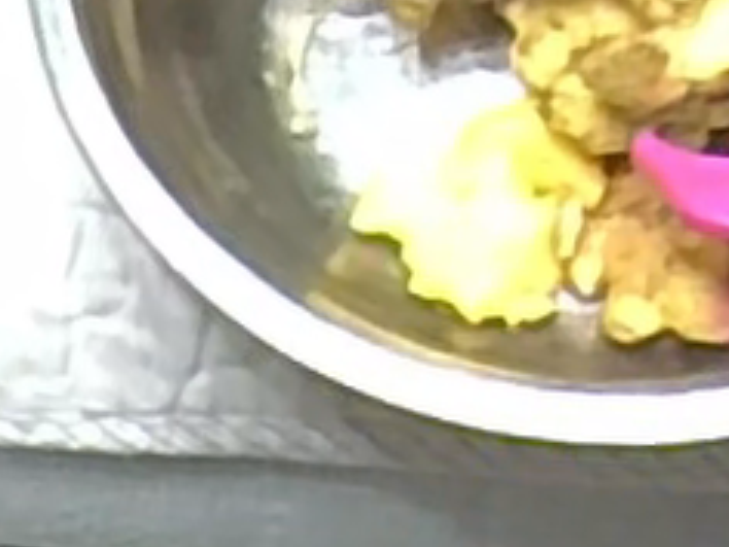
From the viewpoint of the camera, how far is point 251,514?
490 mm

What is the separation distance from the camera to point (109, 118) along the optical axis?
14.63 inches

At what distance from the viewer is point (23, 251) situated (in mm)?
433

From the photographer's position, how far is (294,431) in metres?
0.439

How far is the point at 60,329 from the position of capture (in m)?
0.435

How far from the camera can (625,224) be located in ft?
1.319

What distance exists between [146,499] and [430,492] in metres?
0.071

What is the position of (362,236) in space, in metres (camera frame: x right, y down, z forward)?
(0.000, -0.008, 0.419)

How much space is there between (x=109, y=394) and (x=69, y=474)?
0.160ft

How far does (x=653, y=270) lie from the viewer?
1.297ft

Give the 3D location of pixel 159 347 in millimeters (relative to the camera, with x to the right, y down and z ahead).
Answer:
(-45, 16, 435)

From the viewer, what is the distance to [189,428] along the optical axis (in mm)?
443

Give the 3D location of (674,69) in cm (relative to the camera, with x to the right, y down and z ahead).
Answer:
(5.8, -3.8, 37.3)

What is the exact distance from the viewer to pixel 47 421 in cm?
44.8
